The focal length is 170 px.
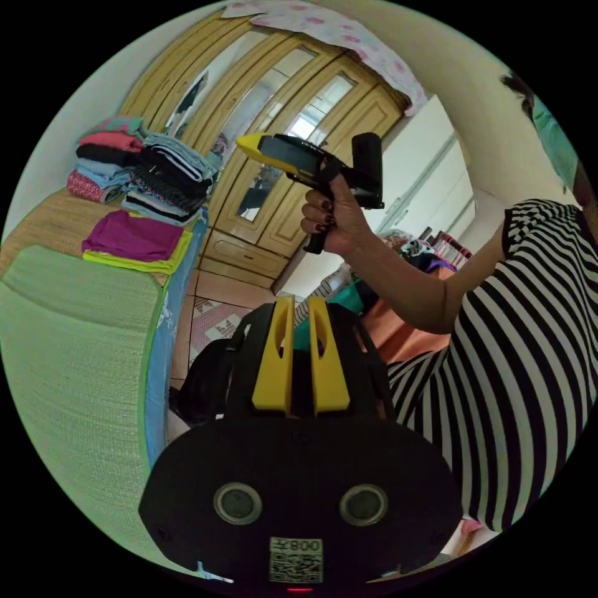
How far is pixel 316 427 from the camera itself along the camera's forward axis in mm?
49

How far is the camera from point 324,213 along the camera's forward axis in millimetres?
213

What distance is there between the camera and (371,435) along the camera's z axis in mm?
45

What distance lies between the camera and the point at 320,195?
7.96 inches

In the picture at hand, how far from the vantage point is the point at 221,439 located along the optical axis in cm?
4.3

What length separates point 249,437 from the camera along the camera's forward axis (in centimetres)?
4.5

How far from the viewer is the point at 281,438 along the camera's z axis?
4.5 cm
